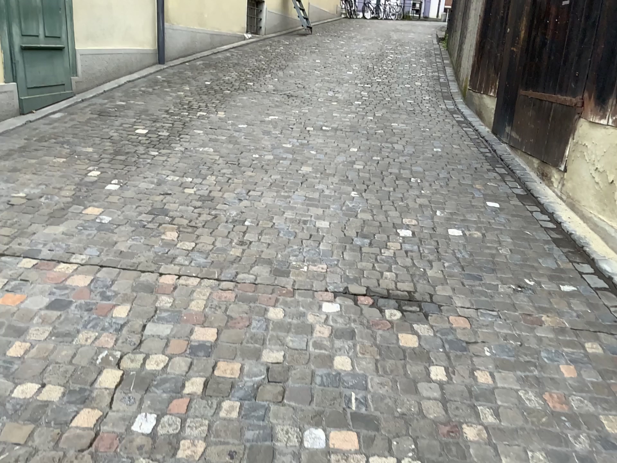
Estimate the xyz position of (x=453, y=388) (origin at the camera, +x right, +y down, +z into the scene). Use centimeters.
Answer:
(60, 63, 207)

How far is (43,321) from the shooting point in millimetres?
2268

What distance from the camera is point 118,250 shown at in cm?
284

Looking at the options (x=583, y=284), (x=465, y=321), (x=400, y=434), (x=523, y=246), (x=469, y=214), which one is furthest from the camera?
(x=469, y=214)

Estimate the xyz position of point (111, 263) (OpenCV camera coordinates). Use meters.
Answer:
(-1.02, 0.16, 2.72)

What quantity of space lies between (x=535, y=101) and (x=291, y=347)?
355 centimetres

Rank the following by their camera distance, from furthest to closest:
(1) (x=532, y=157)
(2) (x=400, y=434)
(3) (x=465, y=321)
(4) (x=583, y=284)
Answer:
(1) (x=532, y=157) → (4) (x=583, y=284) → (3) (x=465, y=321) → (2) (x=400, y=434)

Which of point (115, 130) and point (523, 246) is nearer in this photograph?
point (523, 246)

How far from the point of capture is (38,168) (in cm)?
394

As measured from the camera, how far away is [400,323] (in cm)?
245

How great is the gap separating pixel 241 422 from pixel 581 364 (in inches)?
59.8

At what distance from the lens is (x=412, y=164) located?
4.64m

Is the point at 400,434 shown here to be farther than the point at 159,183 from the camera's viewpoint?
No

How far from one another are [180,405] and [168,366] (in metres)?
0.22

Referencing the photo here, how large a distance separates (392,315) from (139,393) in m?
1.21

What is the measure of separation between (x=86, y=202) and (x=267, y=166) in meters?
1.51

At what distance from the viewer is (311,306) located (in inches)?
98.5

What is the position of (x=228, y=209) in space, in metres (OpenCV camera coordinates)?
(-0.50, -0.15, 3.46)

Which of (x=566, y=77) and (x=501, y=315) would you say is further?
(x=566, y=77)

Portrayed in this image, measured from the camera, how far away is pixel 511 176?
15.1 ft

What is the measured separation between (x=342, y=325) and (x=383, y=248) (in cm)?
89

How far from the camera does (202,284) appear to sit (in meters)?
2.59

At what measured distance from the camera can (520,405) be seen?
2014 millimetres
